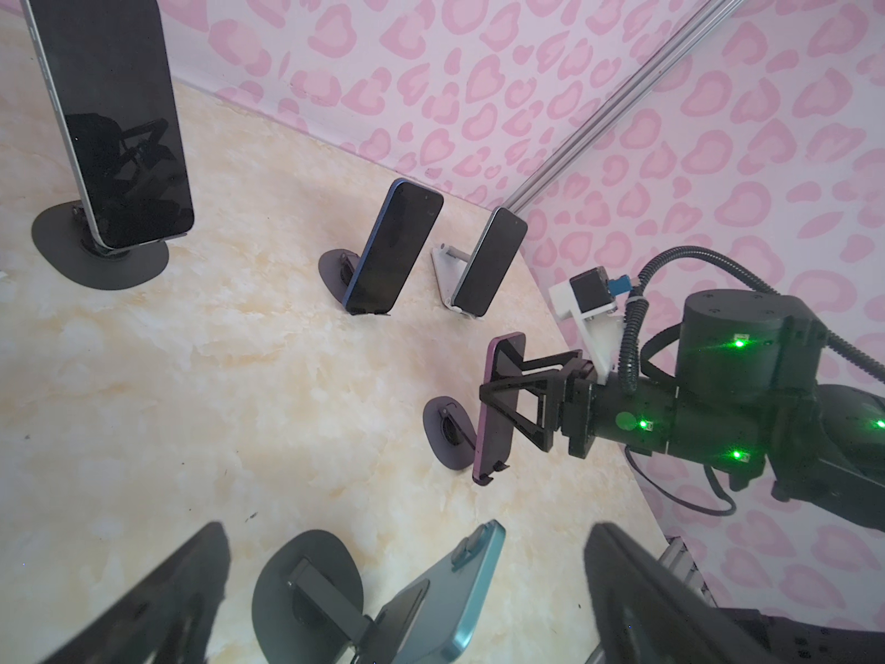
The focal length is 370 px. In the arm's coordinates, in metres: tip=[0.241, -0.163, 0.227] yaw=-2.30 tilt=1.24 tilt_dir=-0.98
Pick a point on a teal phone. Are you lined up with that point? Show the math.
Teal phone: at (433, 614)
Spot straight below the gripper: (188, 617)
Offset right in the picture ≈ 0.088 m
Offset up in the picture ≈ -0.003 m
Picture right, in the arm's axes = (cos(yaw), sin(yaw)) = (cos(-2.30), sin(-2.30)) = (-0.666, -0.746)
Picture up, in the arm's axes = (-sin(yaw), cos(yaw)) = (0.746, -0.666)
Move = offset right × picture right + offset up × picture up = 0.088 × (-0.666, -0.746) + (-0.003) × (0.746, -0.666) = (-0.061, -0.064) m
New position = tip + move = (0.241, -0.163) + (-0.061, -0.064) = (0.180, -0.227) m
Length of the move = √((-0.061)² + (-0.064)²) = 0.088 m
Lined up (within 0.02 m)? 0.088 ≥ 0.02, so no
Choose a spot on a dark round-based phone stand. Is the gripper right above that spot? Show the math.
Dark round-based phone stand: at (98, 268)
Spot straight below the gripper: (188, 617)
Offset right in the picture ≈ -0.137 m
Offset up in the picture ≈ 0.203 m
Picture right, in the arm's axes = (cos(yaw), sin(yaw)) = (cos(-2.30), sin(-2.30)) = (-0.666, -0.746)
Picture up, in the arm's axes = (-sin(yaw), cos(yaw)) = (0.746, -0.666)
Move = offset right × picture right + offset up × picture up = -0.137 × (-0.666, -0.746) + 0.203 × (0.746, -0.666) = (0.243, -0.033) m
New position = tip + move = (0.241, -0.163) + (0.243, -0.033) = (0.484, -0.196) m
Length of the move = √(0.243² + (-0.033)²) = 0.245 m
Lined up (within 0.02 m)? 0.245 ≥ 0.02, so no
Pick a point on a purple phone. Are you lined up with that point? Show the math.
Purple phone: at (489, 446)
Spot straight below the gripper: (188, 617)
Offset right in the picture ≈ 0.232 m
Offset up in the picture ≈ 0.142 m
Picture right, in the arm's axes = (cos(yaw), sin(yaw)) = (cos(-2.30), sin(-2.30)) = (-0.666, -0.746)
Picture up, in the arm's axes = (-sin(yaw), cos(yaw)) = (0.746, -0.666)
Move = offset right × picture right + offset up × picture up = 0.232 × (-0.666, -0.746) + 0.142 × (0.746, -0.666) = (-0.049, -0.268) m
New position = tip + move = (0.241, -0.163) + (-0.049, -0.268) = (0.192, -0.431) m
Length of the move = √((-0.049)² + (-0.268)²) = 0.272 m
Lined up (within 0.02 m)? 0.272 ≥ 0.02, so no
